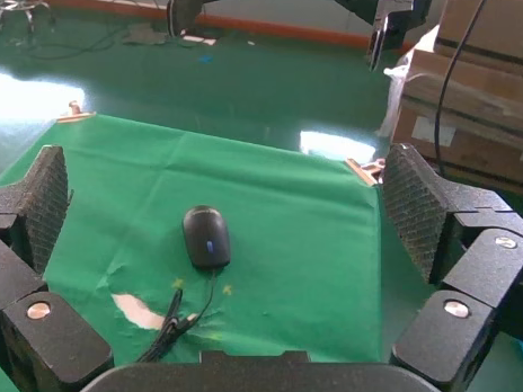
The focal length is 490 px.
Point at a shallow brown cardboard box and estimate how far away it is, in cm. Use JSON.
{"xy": [488, 161], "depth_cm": 230.6}
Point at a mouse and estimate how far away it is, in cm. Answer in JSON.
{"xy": [203, 223], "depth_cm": 68.8}
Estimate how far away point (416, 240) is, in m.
0.135
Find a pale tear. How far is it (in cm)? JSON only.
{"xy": [136, 312], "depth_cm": 59.3}
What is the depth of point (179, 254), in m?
0.674
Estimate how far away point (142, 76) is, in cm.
306.6
